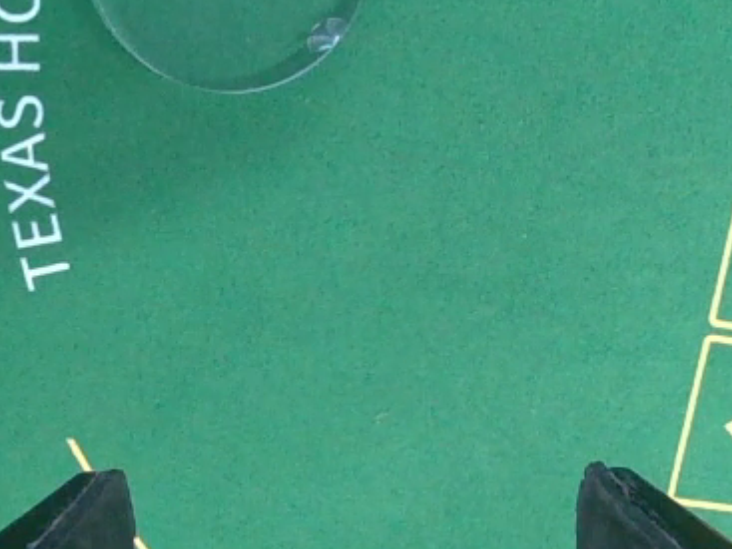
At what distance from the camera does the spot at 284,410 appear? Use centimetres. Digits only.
18.6
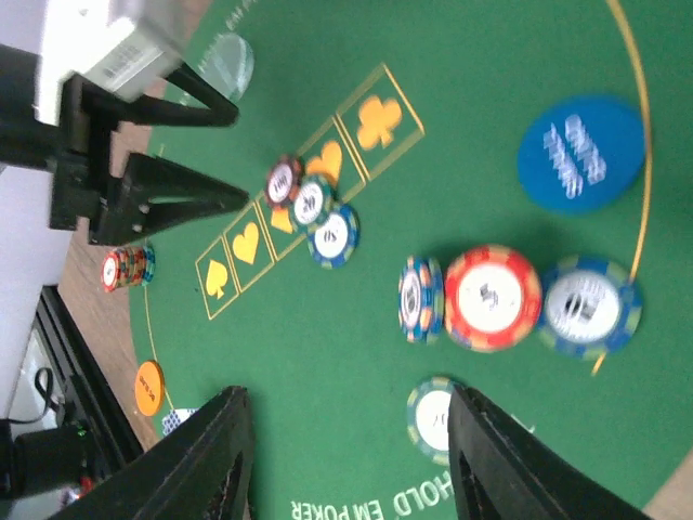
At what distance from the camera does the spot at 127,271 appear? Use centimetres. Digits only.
40.1
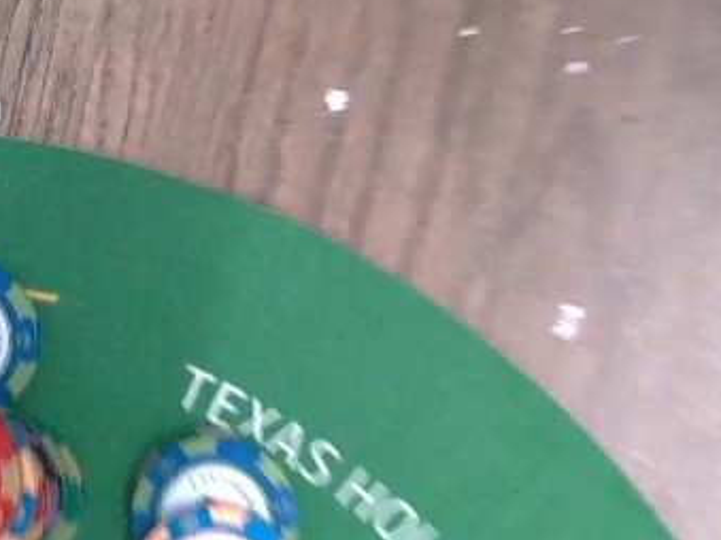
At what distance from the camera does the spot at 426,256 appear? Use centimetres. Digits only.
20.6
